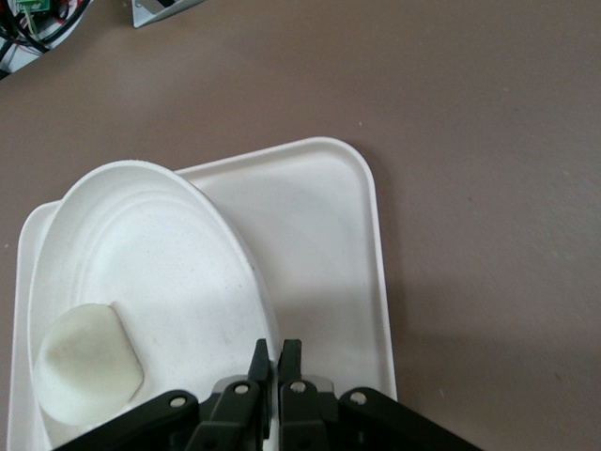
depth reading for the plate located at (151, 253) = 0.21 m
dist the tray located at (325, 236) to the spot at (367, 390) = 0.11 m
spatial distance the bun located at (86, 362) to the plate located at (151, 253) = 0.07 m
the bun located at (86, 362) camera distance = 0.20 m
3D dist the spot at (459, 178) to the spot at (110, 361) = 0.22 m
